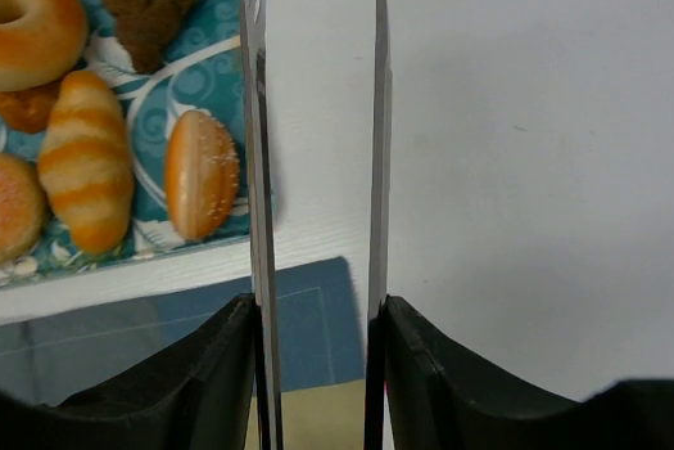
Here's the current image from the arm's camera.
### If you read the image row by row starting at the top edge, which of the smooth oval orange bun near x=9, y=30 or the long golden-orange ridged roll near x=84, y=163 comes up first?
The smooth oval orange bun.

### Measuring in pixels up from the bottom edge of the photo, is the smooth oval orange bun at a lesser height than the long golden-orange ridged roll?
No.

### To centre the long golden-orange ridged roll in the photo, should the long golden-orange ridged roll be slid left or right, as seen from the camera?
Right.

